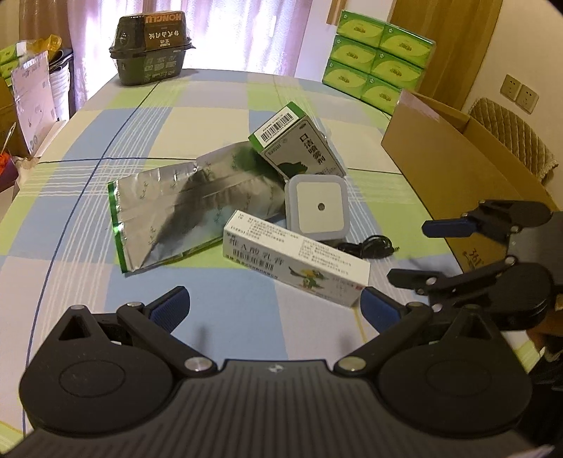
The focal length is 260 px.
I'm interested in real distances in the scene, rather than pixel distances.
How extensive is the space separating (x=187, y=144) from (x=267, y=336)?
287mm

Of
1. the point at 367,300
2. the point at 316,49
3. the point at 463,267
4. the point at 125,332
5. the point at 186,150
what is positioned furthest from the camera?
the point at 316,49

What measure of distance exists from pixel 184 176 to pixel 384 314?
0.182m

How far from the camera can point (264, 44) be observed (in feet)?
4.159

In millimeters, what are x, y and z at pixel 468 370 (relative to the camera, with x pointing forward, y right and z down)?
(47, 50, 38)

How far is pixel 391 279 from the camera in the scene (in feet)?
0.650

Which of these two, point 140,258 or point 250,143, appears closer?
point 140,258

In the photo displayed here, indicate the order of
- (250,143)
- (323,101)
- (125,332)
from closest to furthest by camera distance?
(125,332)
(250,143)
(323,101)

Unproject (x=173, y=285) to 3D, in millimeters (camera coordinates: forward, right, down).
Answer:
(206, -87, 51)

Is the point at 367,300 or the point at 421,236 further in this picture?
the point at 421,236

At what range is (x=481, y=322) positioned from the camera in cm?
6.8

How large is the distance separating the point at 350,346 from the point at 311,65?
1504mm

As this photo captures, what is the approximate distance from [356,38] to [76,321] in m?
0.785

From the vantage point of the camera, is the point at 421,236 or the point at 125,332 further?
the point at 421,236

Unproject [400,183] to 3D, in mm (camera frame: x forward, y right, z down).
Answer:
(393, 206, -68)

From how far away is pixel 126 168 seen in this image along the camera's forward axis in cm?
29.6

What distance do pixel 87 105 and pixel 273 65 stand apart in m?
1.266

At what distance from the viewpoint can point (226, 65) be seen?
1.331 m

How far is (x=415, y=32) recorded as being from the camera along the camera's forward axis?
58.8 centimetres

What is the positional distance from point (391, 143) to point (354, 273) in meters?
0.342

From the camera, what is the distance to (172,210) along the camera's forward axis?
0.697ft

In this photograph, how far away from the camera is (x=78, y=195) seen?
249 mm

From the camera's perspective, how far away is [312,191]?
251 mm
